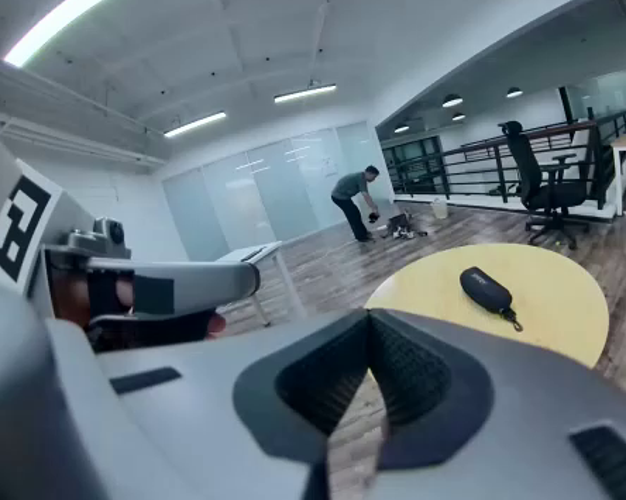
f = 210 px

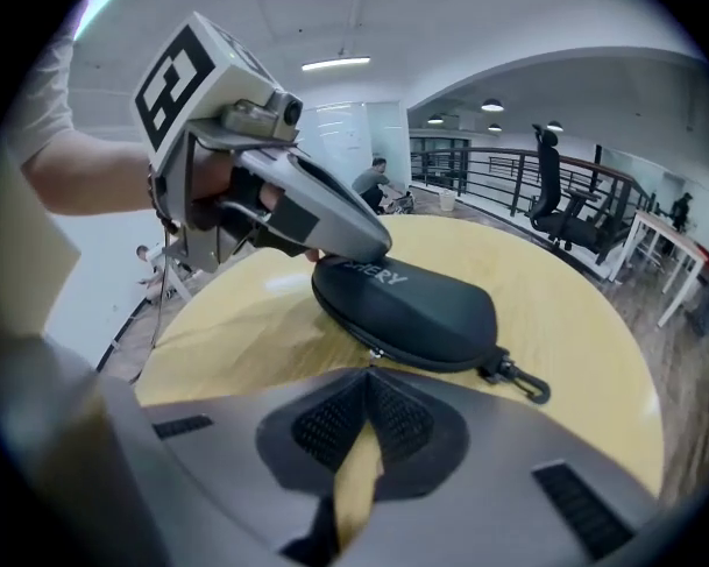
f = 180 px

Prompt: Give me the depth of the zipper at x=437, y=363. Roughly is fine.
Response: 0.1m

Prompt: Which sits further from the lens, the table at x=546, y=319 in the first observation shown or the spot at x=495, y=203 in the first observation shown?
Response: the spot at x=495, y=203 in the first observation shown

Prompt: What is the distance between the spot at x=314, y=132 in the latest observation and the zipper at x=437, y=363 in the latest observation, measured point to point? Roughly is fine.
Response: 4.9m

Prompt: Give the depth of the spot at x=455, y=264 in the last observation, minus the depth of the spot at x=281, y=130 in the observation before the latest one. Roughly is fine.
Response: -4.3m

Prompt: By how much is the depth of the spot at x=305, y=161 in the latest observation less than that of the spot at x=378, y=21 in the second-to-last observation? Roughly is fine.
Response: 2.1m

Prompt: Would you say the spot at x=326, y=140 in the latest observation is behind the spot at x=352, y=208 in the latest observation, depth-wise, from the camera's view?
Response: yep

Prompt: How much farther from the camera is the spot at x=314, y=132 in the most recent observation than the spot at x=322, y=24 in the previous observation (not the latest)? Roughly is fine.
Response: 1.1m

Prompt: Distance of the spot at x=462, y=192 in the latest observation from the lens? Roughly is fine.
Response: 3.0m

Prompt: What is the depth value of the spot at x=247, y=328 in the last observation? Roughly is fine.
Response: 0.2m

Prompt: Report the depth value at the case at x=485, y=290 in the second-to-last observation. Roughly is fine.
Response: 0.4m

